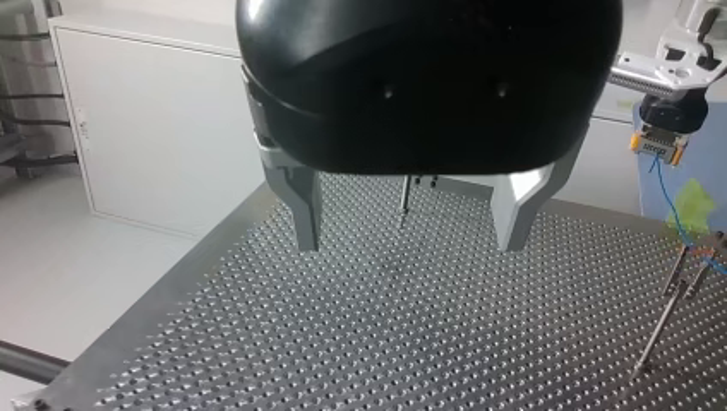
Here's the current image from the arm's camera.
Question: please estimate depth for the thin post at 403,201
a: 125.6 cm
b: 86.4 cm
Answer: b

Question: camera distance: the table at 360,343 less than the spot at pixel 146,91?
a: Yes
b: No
Answer: a

Question: Assess if the spot at pixel 698,62 is at a larger distance from the camera than the spot at pixel 234,67.
a: Yes
b: No
Answer: b

Question: From the camera's point of view, how much farther is the spot at pixel 115,230 than the spot at pixel 655,209?
a: 167.4 cm
b: 87.9 cm
Answer: b

Question: Can you tell how far the spot at pixel 335,326 is from the camera?
a: 62.1 cm
b: 140.5 cm
c: 41.3 cm
d: 93.4 cm
Answer: a

Question: Distance between the thin post at 403,201 and the spot at pixel 146,91 please
a: 74.3 cm
b: 172.8 cm
c: 113.4 cm
Answer: c

Question: Please tell me the depth of the spot at pixel 204,172 as seen from the camera.
a: 104.7 cm
b: 174.5 cm
Answer: b

Question: How far apart, point to point, are the spot at pixel 234,67 and the table at 360,343?
a: 115.8 cm
b: 69.8 cm
Answer: a

